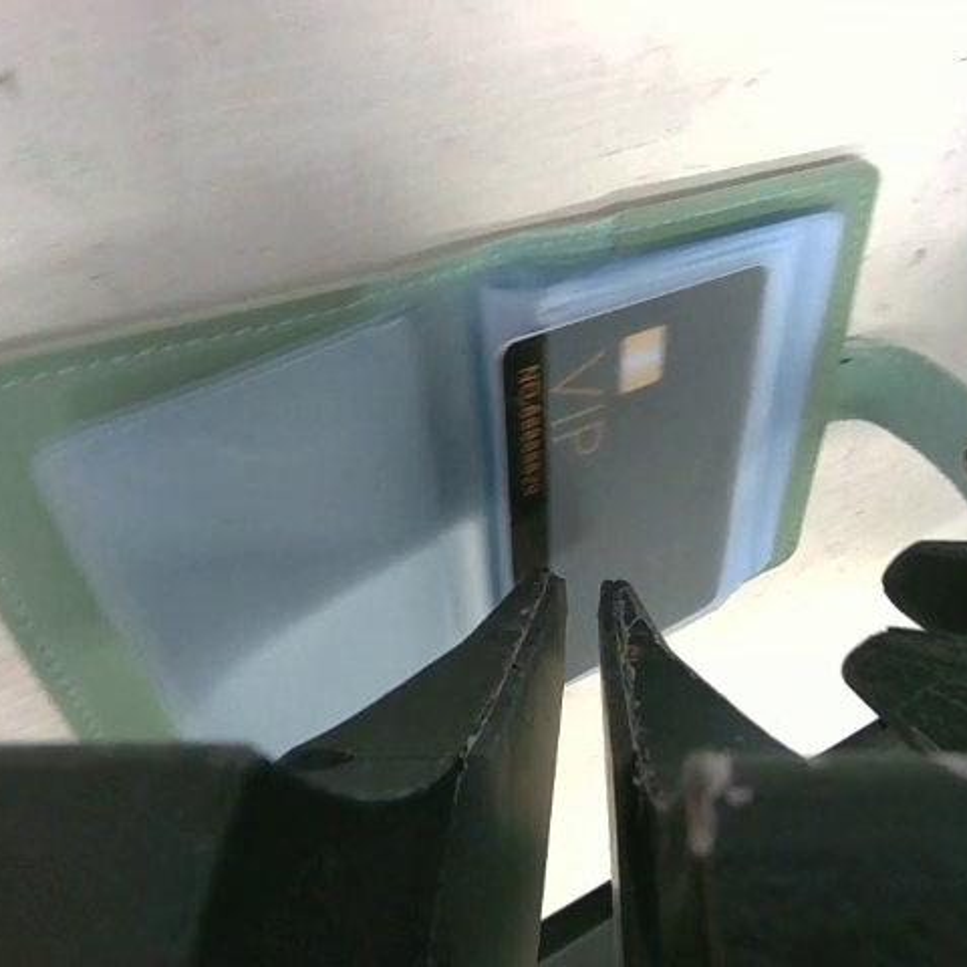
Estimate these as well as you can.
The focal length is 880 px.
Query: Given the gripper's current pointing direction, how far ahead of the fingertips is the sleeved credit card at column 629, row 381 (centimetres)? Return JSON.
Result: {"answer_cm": 2.6}
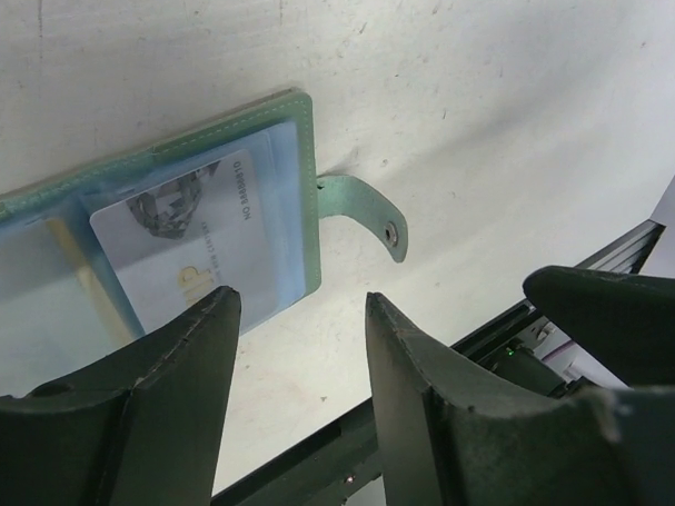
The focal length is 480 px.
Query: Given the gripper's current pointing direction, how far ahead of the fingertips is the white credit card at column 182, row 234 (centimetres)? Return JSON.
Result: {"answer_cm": 2.9}
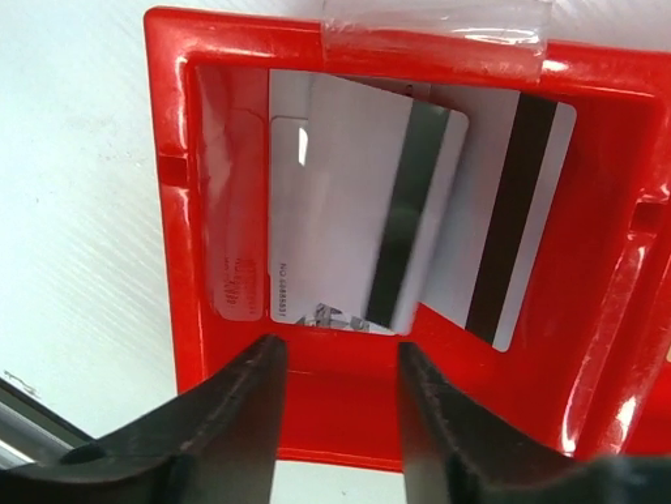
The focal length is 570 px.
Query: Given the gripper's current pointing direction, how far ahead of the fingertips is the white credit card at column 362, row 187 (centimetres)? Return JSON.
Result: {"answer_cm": 7.7}
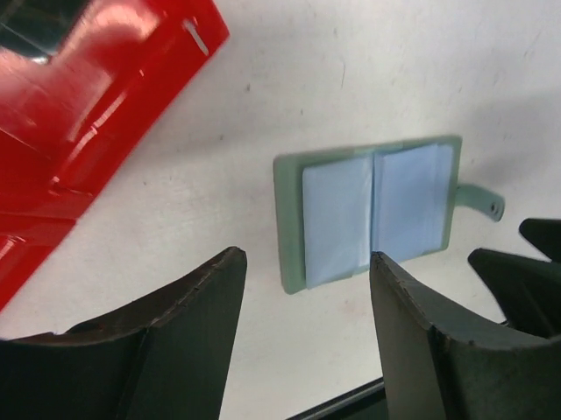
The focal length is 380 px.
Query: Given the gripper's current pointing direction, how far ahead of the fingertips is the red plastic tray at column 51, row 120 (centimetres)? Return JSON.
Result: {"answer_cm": 7.4}
